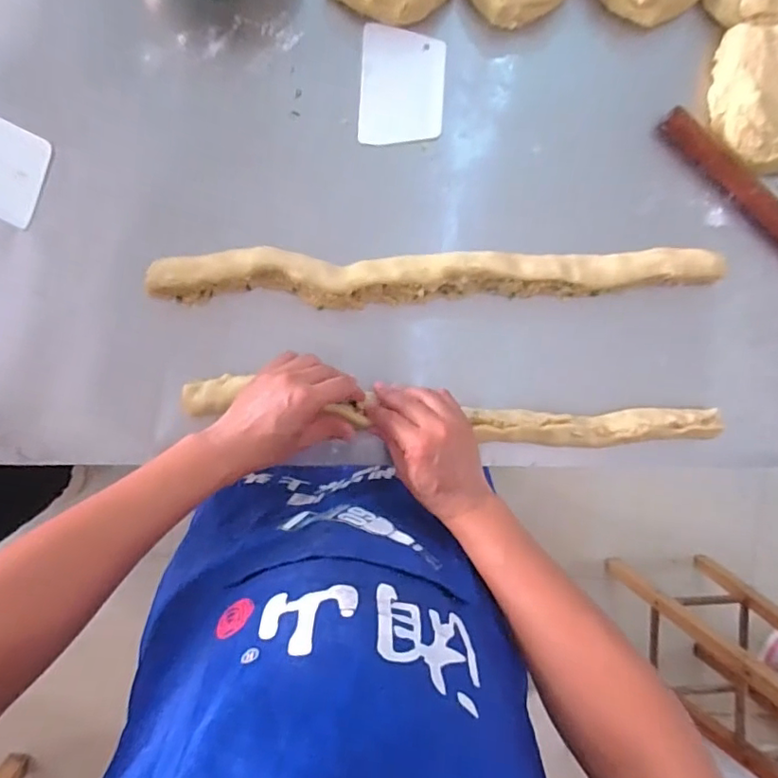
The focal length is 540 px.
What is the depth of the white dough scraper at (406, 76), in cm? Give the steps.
Opposite edges: (389, 26), (389, 145)
Physical span ≈ 13.5 cm
Apparent span = 145 − 26 = 119 px
Distance = focal length × physical span ÷ apparent span = 540 × 13.5 ÷ 119 = 61.3 cm
